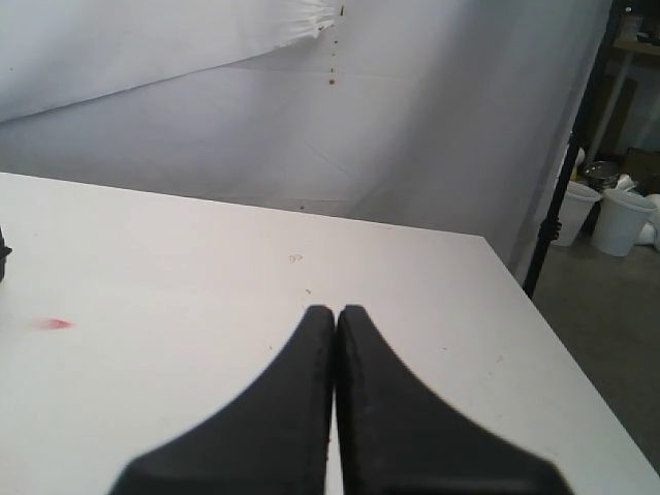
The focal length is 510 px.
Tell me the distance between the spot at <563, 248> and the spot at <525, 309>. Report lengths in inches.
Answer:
81.6
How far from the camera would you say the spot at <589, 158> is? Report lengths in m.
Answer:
3.086
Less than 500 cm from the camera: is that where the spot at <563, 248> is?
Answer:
Yes.
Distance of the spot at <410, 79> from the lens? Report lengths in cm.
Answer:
91.3
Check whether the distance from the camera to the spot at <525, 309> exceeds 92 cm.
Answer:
No.
